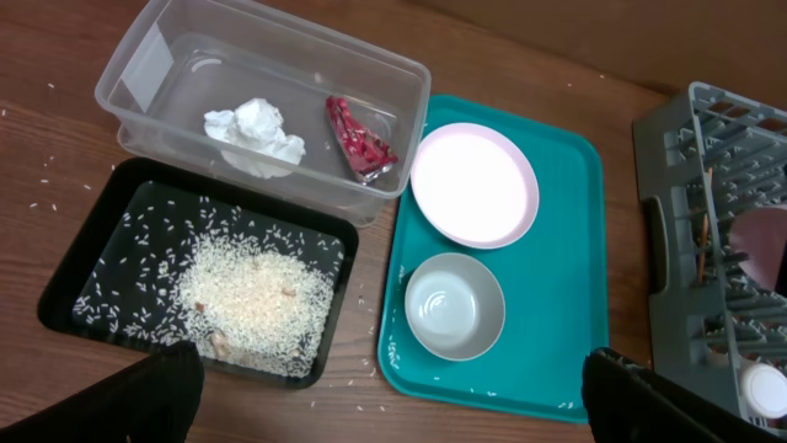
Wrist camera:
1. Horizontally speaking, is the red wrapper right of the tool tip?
no
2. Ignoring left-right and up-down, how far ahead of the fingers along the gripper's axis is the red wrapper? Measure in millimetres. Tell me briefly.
419 mm along the approach axis.
